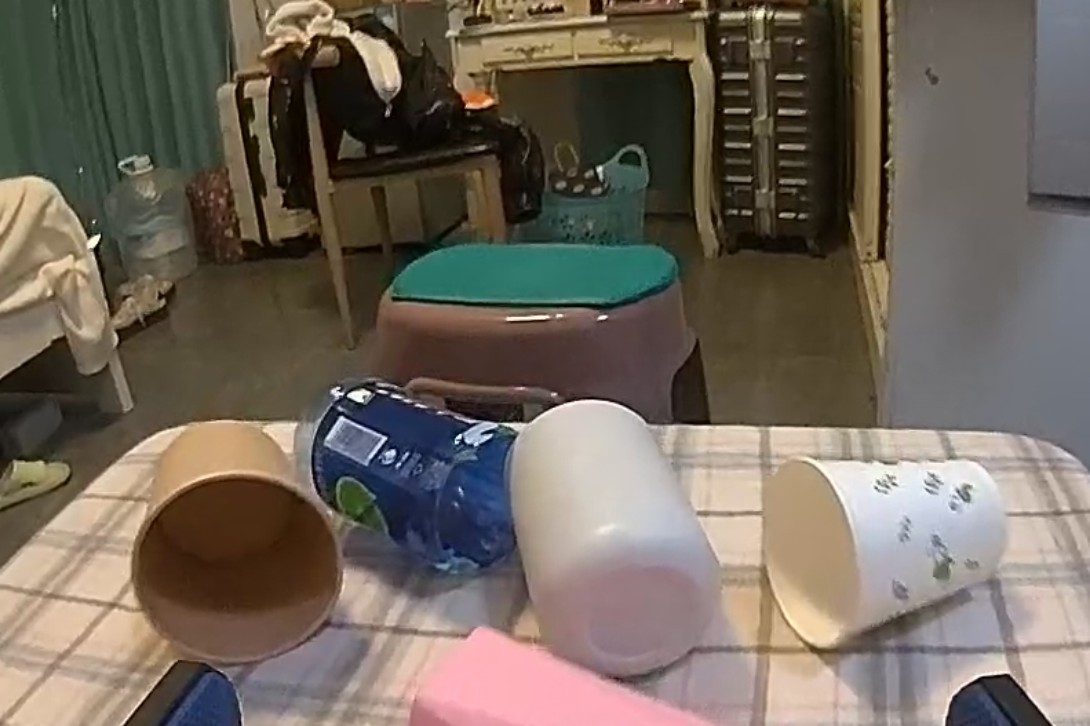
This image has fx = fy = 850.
If a text caption were centered exactly between the blue printed cup at pixel (419, 486) and the brown paper cup at pixel (233, 550), on which side of the caption would the brown paper cup at pixel (233, 550) be: right or left? left
If the blue printed cup at pixel (419, 486) were moved slightly rightward in the frame, would it get farther from the brown paper cup at pixel (233, 550) in the image? yes
